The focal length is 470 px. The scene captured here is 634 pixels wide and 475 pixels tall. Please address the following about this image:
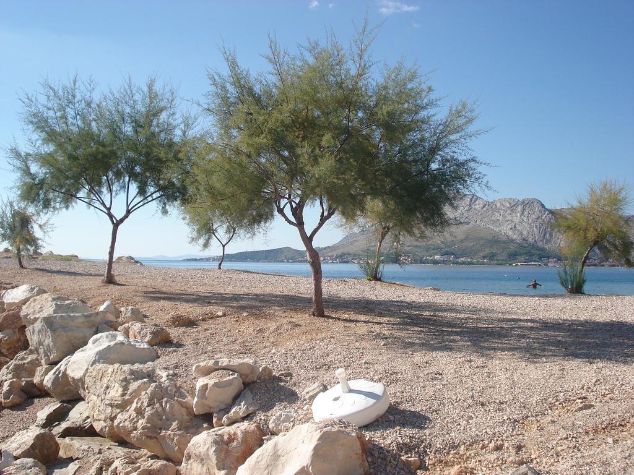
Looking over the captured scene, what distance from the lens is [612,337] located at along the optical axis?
28.2ft

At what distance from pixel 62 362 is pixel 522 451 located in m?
6.96

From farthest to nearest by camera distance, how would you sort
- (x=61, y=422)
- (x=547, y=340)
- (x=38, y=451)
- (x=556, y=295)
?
(x=556, y=295)
(x=547, y=340)
(x=61, y=422)
(x=38, y=451)

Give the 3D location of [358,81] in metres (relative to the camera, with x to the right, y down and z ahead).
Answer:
(0.84, -3.19, 9.58)

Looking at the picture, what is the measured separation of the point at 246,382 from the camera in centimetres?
602

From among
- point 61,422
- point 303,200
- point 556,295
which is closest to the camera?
point 61,422

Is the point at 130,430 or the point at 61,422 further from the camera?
the point at 61,422

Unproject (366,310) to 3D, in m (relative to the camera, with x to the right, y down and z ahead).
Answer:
(1.21, 1.80, 11.44)

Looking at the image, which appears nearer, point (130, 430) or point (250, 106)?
point (130, 430)

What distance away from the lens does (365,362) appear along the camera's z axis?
6.81 metres

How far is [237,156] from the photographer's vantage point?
9500mm

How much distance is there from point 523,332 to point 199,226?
7.44 metres

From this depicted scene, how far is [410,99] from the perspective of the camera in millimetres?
9969

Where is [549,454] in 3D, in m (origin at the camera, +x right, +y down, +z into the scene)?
(1.97, 1.84, 3.96)

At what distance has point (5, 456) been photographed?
5195mm

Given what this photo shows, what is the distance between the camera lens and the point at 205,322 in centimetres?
980

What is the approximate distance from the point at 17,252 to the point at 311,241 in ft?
63.0

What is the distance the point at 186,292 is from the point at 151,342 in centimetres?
598

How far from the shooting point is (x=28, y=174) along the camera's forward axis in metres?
15.5

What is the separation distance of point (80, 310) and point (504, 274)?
181ft

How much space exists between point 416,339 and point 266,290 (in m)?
7.73

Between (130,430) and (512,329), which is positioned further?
(512,329)

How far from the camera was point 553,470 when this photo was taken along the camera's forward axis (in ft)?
12.1
